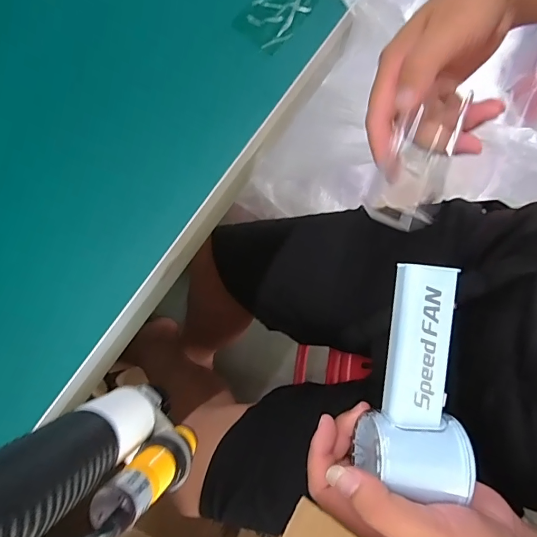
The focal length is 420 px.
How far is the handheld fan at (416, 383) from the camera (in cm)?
26.0
